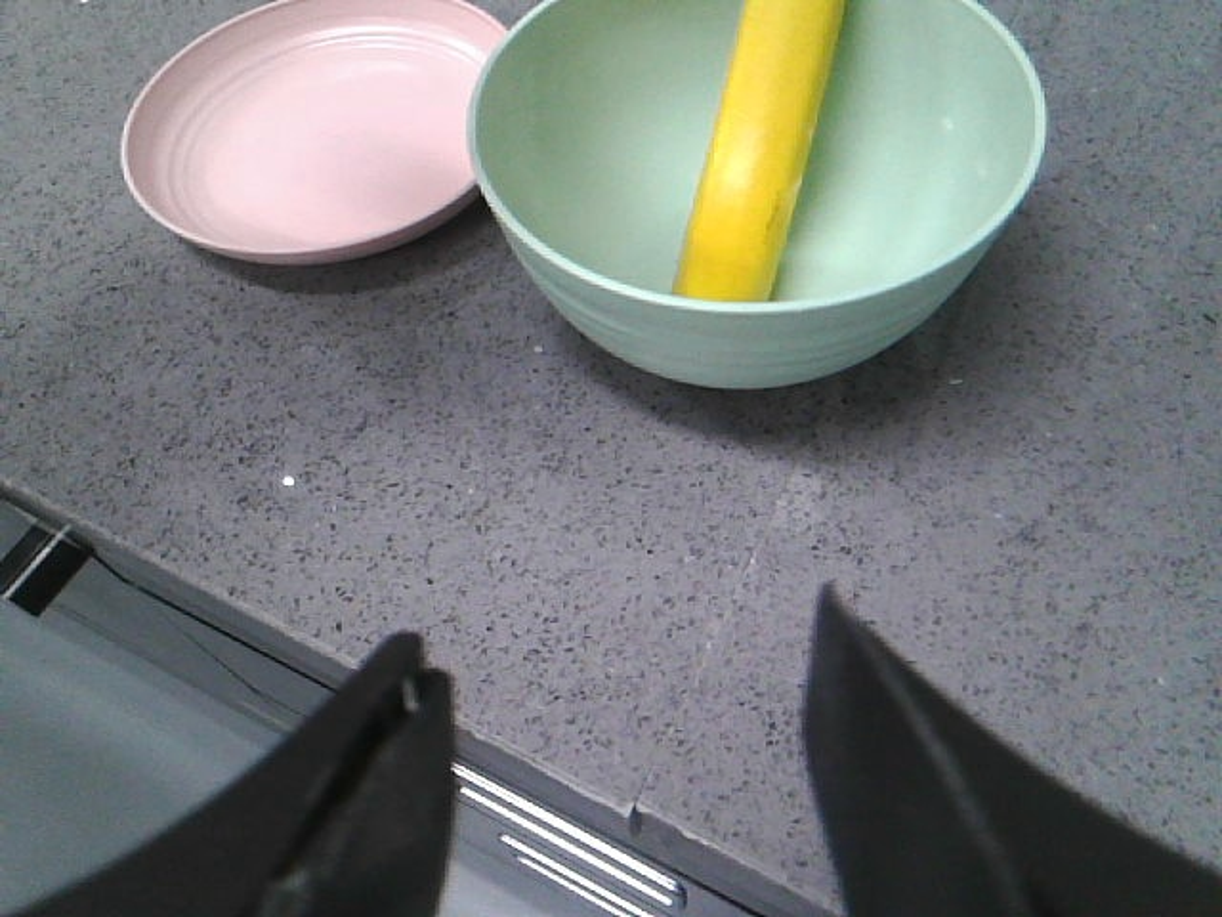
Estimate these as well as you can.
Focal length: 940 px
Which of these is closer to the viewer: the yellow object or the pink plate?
The yellow object is closer.
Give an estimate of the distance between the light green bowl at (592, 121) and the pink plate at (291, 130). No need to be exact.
Around 0.18 m, point to point.
